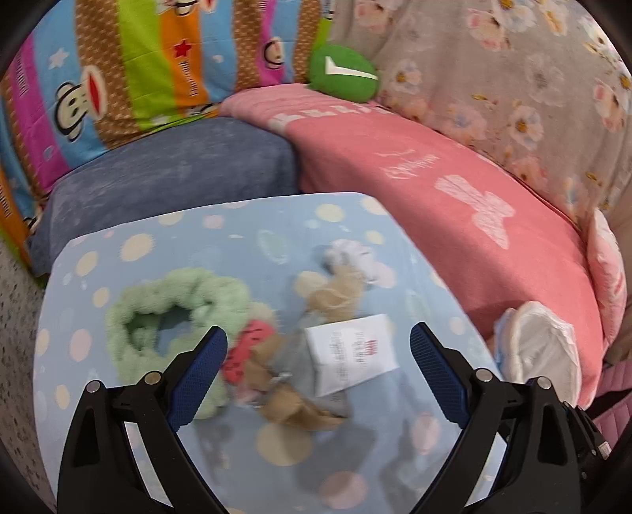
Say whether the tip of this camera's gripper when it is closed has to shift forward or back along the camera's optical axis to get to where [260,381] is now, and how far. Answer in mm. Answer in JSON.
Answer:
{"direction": "forward", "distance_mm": 44}

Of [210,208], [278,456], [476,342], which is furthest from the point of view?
[210,208]

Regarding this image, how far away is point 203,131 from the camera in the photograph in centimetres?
66.1

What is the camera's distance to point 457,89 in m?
0.699

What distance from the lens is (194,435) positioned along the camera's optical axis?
0.169m

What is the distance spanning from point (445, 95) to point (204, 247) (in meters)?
1.072

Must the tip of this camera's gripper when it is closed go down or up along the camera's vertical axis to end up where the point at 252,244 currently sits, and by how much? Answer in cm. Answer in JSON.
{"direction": "up", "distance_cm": 5.2}

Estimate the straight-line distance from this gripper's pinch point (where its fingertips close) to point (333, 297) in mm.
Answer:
97

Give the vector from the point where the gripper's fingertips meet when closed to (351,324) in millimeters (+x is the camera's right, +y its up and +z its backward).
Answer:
(34, -31, -100)

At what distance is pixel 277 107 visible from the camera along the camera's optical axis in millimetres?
698

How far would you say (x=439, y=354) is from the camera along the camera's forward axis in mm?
84

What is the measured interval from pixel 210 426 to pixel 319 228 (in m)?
0.320

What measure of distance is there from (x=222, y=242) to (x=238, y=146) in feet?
1.289

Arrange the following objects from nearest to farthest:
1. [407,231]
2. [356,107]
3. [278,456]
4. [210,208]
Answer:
[278,456]
[210,208]
[407,231]
[356,107]

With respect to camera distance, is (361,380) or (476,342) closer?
(361,380)

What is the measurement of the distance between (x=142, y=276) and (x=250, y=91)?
2.775 feet

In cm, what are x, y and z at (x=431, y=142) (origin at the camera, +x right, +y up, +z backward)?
(40.7, 40.5, -72.9)

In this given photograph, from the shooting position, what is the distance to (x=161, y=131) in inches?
25.08

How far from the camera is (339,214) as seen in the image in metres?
0.427

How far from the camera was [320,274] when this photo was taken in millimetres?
328

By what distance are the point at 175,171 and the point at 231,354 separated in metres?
0.475

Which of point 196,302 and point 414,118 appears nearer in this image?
point 196,302

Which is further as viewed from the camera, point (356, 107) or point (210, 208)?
point (356, 107)

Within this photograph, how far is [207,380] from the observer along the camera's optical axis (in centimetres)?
8.7

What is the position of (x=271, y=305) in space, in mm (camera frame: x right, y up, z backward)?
(-54, -58, -284)

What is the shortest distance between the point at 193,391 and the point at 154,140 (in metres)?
0.825

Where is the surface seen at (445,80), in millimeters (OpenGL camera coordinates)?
(539, 737, -711)
